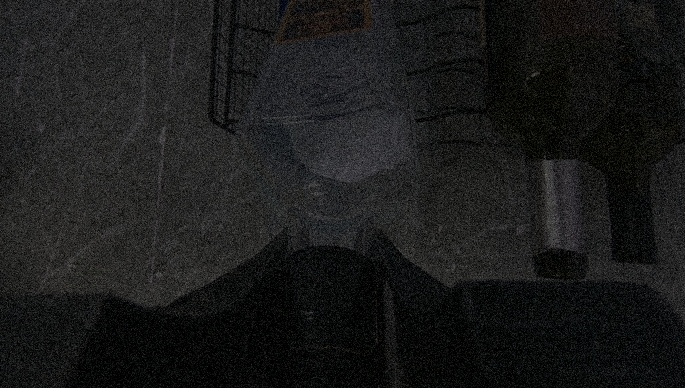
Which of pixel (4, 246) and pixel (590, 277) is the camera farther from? pixel (4, 246)
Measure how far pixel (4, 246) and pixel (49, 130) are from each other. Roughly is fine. about 16 centimeters
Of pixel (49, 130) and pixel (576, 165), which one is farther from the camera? pixel (49, 130)
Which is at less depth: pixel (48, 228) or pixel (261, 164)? pixel (261, 164)
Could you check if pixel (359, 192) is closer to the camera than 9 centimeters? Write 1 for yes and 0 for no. 0
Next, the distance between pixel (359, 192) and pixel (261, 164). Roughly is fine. about 4 centimeters
